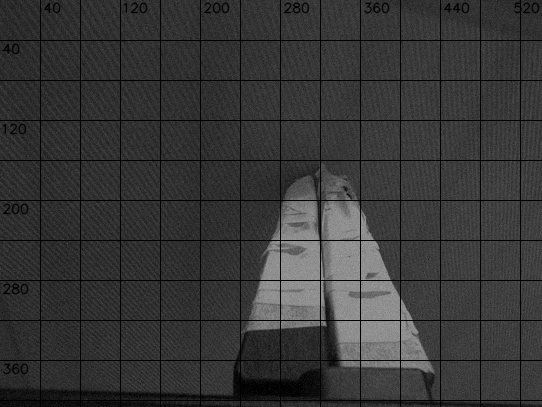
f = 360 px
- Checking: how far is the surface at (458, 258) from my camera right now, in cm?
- The surface at (458, 258) sits about 25.1 cm away.
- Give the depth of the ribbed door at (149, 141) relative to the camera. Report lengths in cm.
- The camera is 21.5 cm from the ribbed door at (149, 141).
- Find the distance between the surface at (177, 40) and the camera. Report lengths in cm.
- The depth is 18.8 cm.
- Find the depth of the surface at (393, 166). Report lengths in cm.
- Roughly 22.6 cm.
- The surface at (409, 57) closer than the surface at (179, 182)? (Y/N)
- Y
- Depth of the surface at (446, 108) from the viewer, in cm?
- Approximately 21.3 cm.
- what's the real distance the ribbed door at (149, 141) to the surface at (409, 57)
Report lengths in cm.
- About 15.3 cm, straight-line.
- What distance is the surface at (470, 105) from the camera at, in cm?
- The surface at (470, 105) sits about 21.3 cm away.
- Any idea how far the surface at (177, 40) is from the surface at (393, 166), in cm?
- Best guess: 14.4 cm.
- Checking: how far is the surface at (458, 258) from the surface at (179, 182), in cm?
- Best guess: 19.9 cm.
